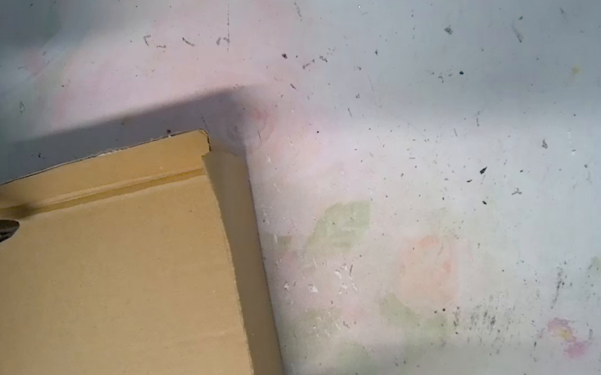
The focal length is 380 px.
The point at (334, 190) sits 26 centimeters from the camera.
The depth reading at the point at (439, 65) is 25 centimeters.
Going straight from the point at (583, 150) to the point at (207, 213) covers 25 centimeters.
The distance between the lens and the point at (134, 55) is 29 centimeters.
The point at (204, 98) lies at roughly 28 centimeters from the camera.
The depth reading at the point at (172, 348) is 27 centimeters.
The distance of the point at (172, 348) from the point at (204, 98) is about 17 centimeters.
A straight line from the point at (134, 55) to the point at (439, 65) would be 22 centimeters long.
